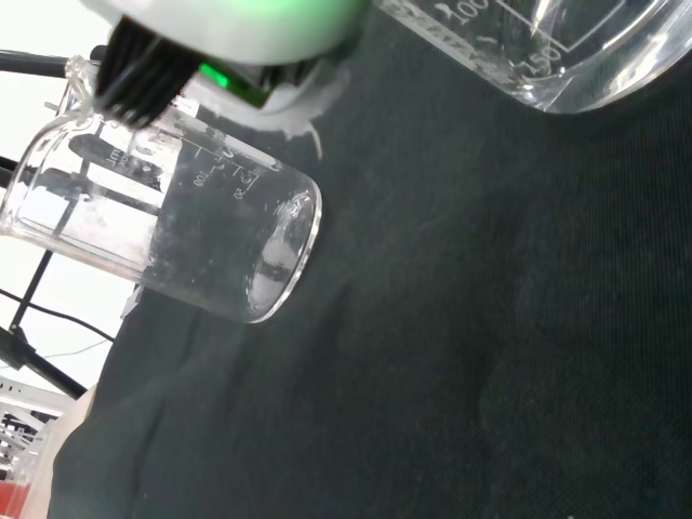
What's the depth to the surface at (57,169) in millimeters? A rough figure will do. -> I'd say 206 millimeters.
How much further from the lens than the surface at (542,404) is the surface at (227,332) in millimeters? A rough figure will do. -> Close to 171 millimeters.
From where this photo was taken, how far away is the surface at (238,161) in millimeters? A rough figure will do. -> About 239 millimeters from the camera.
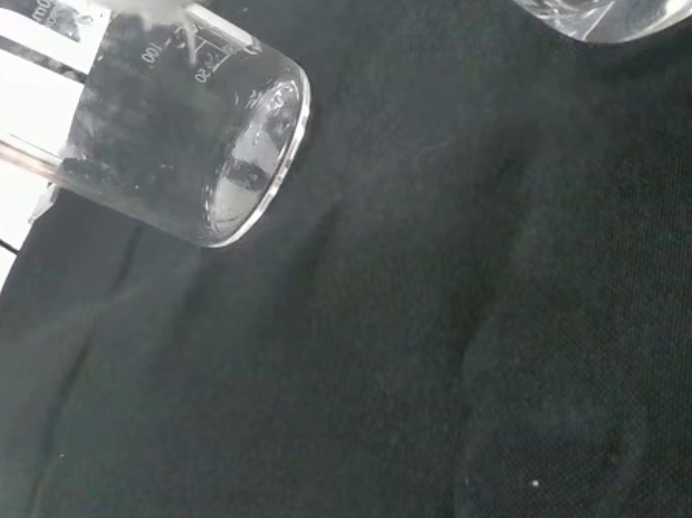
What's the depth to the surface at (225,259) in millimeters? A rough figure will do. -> I'd say 280 millimeters.
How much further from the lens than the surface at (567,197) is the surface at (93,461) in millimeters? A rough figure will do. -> Close to 146 millimeters.
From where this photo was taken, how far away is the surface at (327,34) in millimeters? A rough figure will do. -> About 287 millimeters from the camera.
